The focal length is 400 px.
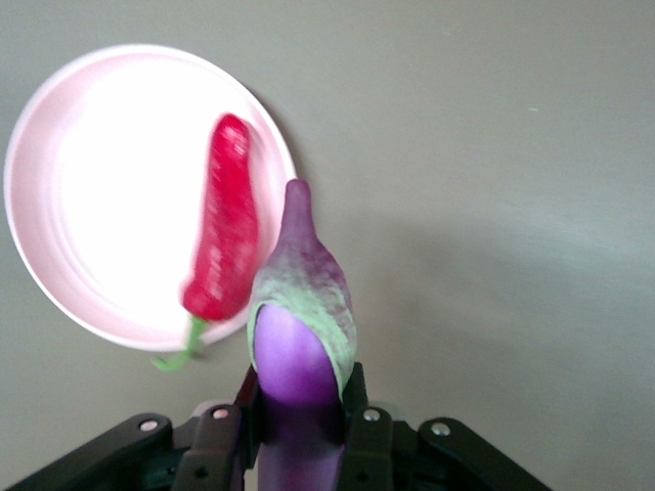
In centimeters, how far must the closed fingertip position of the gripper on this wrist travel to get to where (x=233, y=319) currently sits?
11.5

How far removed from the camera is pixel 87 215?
0.936 ft

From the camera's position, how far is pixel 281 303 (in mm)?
122

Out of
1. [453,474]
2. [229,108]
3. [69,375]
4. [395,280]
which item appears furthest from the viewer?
[69,375]

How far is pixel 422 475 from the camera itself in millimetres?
106

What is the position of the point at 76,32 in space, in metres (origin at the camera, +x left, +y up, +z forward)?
(0.177, 0.151, 0.273)

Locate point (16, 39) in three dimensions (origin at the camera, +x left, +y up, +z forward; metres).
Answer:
(0.219, 0.147, 0.276)

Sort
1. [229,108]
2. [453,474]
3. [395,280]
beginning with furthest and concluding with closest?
[395,280]
[229,108]
[453,474]

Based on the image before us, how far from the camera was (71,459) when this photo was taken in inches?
3.72

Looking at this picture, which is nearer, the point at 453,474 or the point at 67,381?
the point at 453,474

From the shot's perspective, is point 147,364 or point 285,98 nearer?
point 285,98

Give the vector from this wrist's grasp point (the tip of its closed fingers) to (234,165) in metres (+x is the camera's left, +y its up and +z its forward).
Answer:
(0.049, 0.115, 0.081)

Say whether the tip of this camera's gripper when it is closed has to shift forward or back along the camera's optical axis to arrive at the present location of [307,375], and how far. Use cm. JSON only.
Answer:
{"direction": "back", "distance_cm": 4.1}

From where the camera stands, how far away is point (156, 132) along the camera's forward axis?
27.5 centimetres

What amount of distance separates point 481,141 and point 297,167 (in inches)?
4.97

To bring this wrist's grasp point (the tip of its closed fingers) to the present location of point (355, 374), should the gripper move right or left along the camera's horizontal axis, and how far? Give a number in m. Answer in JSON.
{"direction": "right", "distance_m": 0.020}

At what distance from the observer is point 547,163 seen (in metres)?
0.265

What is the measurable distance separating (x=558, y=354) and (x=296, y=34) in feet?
0.946

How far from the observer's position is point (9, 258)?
298 mm

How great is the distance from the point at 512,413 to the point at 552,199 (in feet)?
0.515

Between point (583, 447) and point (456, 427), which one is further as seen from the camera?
point (583, 447)

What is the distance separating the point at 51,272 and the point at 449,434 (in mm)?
289

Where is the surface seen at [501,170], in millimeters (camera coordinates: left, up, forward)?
(-116, 54, 268)

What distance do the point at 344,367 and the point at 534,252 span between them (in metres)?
0.203

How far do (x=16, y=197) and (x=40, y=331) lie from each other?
10.6cm

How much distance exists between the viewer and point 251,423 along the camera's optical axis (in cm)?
12.5

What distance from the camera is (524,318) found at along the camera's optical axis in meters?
0.280
